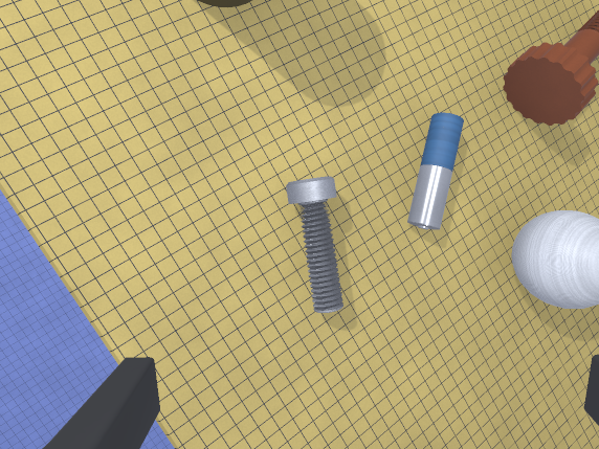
1. Could you tell me how far to the left or right the ball located at (570,260) is from the fingers?
right 12 centimetres
2. Could you tell me how far to the left or right the bolt located at (563,72) is from the fingers?
right 12 centimetres
3. Could you tell me how far to the left or right the bolt located at (318,240) is from the fingers?
left 1 centimetre
4. Could you tell me how far to the left or right the battery located at (436,171) is from the fingers?
right 5 centimetres
